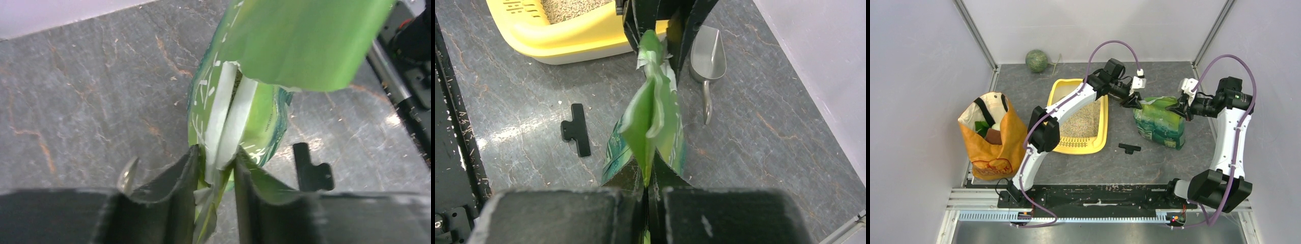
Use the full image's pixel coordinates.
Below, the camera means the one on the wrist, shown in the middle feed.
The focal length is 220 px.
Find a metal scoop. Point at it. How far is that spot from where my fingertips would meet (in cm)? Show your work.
Where the fingertips would meet: pixel (646, 148), depth ≈ 14.9 cm
Metal scoop: pixel (708, 59), depth ≈ 50.0 cm
Ahead = object depth - fingertip depth = 50.0 - 14.9 = 35.1 cm
Right of the fingertips ≈ 13.6 cm
Down from the fingertips ≈ -16.2 cm
Total distance = √(ahead² + right² + down²) = √(35.1² + 13.6² + (-16.2)²) = 41.0 cm
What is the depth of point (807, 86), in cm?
54.5
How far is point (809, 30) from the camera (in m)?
0.504
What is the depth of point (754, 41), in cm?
55.0
